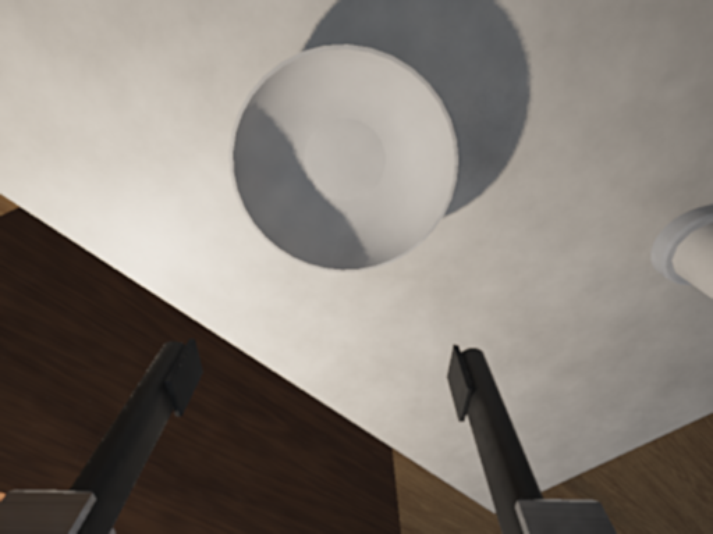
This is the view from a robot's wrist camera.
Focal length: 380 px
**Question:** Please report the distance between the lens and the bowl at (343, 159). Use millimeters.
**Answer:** 370

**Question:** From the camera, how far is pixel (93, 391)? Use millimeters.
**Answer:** 559

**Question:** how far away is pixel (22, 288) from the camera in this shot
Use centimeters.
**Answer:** 57.8

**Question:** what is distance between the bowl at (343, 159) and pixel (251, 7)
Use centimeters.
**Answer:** 14.4

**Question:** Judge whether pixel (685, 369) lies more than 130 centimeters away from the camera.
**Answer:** nope

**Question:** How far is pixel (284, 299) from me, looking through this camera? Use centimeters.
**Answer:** 45.8

